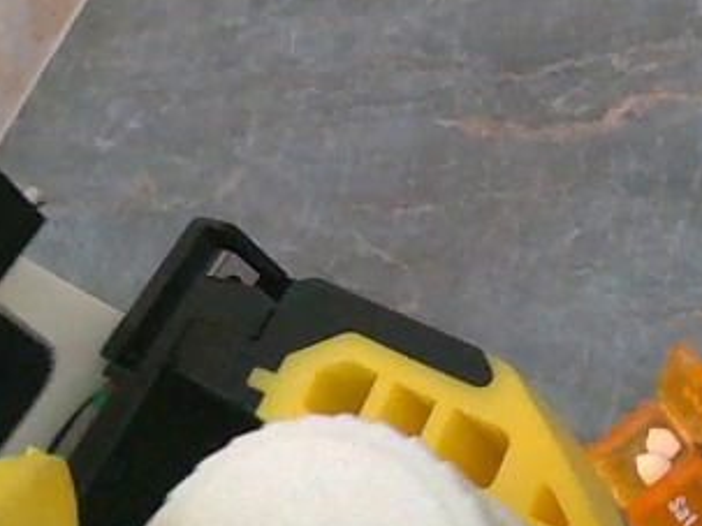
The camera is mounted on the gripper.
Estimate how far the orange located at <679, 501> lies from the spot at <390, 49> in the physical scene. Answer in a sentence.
The segment joining the spot at <390, 49> and the orange located at <679, 501> has a length of 29.4 cm.
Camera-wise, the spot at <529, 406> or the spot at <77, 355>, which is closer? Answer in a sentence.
Of the spot at <529, 406> and the spot at <77, 355>, nearest the camera position is the spot at <529, 406>.
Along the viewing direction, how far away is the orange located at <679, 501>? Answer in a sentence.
The camera is separated from the orange located at <679, 501> by 35.2 cm.
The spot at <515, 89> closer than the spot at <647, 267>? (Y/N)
N
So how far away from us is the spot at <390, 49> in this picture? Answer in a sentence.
Seen from the camera, the spot at <390, 49> lies at a depth of 52.2 cm.
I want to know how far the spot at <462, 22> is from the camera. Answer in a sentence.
The picture puts the spot at <462, 22> at a depth of 49.9 cm.
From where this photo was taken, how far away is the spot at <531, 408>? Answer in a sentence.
The distance between the lens and the spot at <531, 408> is 14.2 cm.
